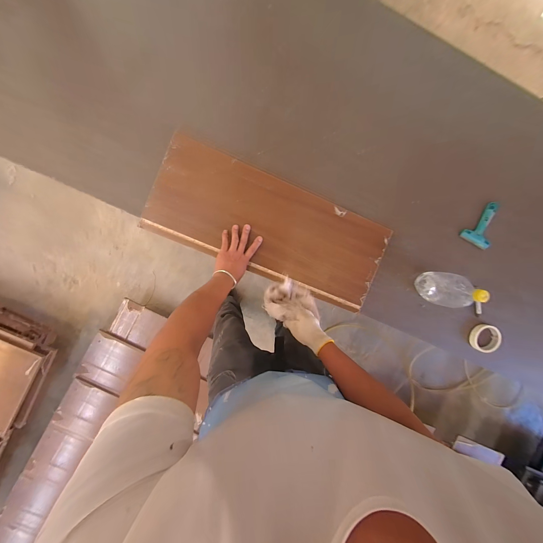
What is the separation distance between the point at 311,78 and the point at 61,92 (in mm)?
652

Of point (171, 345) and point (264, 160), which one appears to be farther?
point (264, 160)

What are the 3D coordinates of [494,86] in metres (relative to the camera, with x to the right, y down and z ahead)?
(0.671, -0.556, 0.705)

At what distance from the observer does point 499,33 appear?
1.236 metres

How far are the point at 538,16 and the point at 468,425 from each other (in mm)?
2416

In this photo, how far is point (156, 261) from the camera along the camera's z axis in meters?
1.276

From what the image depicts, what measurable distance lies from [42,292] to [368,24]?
68.79 inches

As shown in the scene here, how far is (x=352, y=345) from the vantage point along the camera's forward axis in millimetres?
1442

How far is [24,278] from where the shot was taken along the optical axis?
3.903 ft

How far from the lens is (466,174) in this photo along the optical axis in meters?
0.833

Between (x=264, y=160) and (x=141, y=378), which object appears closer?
(x=141, y=378)

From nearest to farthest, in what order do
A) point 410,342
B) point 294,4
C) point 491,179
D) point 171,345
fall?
point 171,345, point 294,4, point 491,179, point 410,342

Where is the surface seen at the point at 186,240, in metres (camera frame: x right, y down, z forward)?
(-0.241, -0.087, 0.661)

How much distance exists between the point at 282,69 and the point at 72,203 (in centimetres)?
121.8

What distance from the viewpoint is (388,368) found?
1429 mm

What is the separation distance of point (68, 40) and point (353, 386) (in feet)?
3.623

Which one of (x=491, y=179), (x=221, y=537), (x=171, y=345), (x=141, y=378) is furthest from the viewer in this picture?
(x=491, y=179)

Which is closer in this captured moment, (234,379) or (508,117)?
(234,379)

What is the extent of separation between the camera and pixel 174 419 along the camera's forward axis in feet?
0.836

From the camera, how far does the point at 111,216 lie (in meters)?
1.212

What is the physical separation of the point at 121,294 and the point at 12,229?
2.031 feet

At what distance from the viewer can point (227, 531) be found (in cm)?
16.1

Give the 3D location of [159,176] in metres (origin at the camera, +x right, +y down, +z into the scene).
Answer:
(-0.307, -0.261, 0.642)
